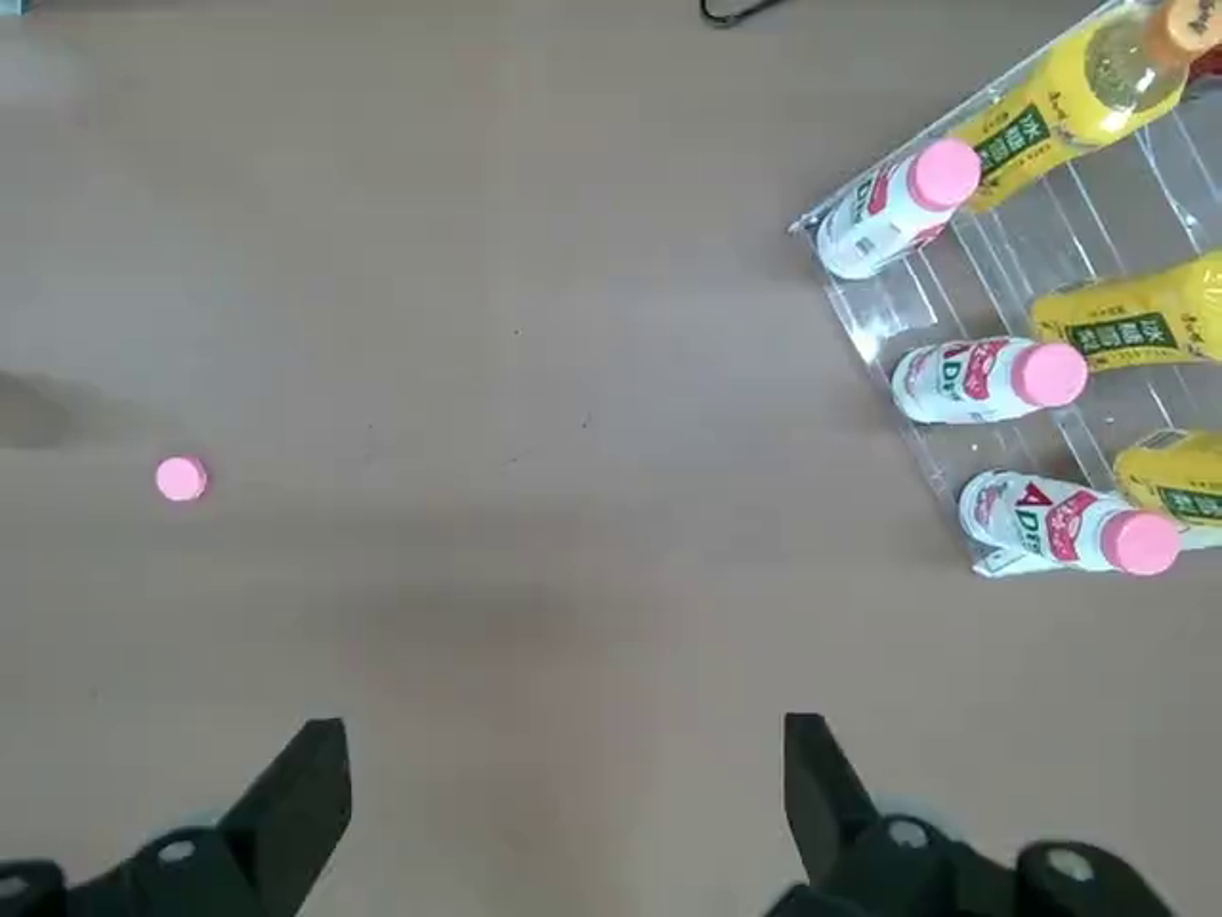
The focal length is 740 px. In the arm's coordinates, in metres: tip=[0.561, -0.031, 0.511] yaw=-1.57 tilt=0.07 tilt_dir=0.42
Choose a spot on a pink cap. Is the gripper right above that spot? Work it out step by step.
Pink cap: at (944, 176)
Spot straight below the gripper: (623, 494)
Offset right in the image ≈ 0.198 m
Offset up in the image ≈ 0.211 m
Image right, in the arm's axes = (cos(yaw), sin(yaw)) = (cos(-1.57), sin(-1.57)) = (0.001, -1.000)
Image up, in the arm's axes = (-sin(yaw), cos(yaw)) = (1.000, 0.001)
Move = offset right · image right + offset up · image up = 0.198 · (0.001, -1.000) + 0.211 · (1.000, 0.001) = (0.211, -0.198) m
Goal = tip + move = (0.561, -0.031) + (0.211, -0.198) = (0.772, -0.229) m
Length of the move = √(0.211² + (-0.198)²) = 0.289 m
Lined up (within 0.02 m)? 0.289 ≥ 0.02, so no
